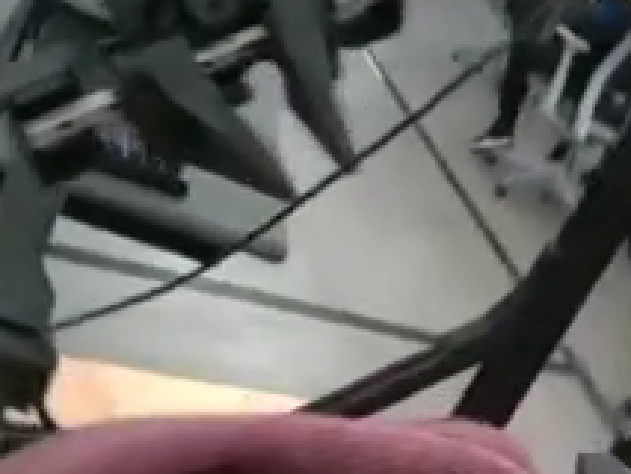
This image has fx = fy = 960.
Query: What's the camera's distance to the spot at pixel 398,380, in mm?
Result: 693
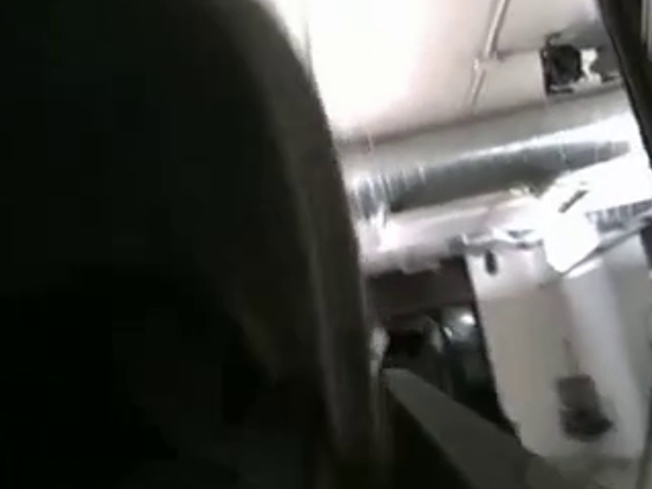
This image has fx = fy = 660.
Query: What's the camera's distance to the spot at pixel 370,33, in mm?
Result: 3404
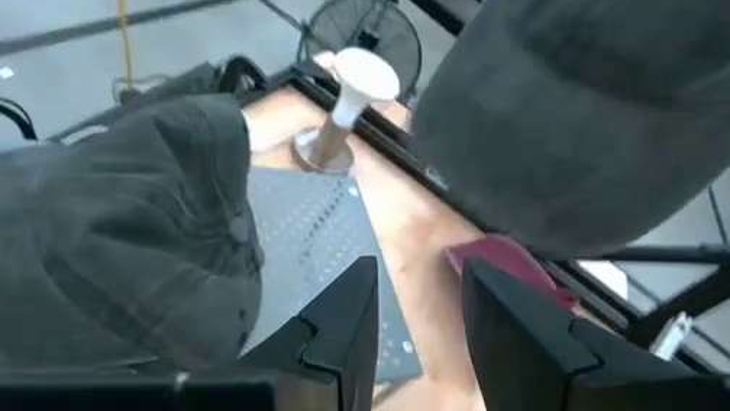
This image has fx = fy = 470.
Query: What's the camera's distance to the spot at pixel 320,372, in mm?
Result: 58
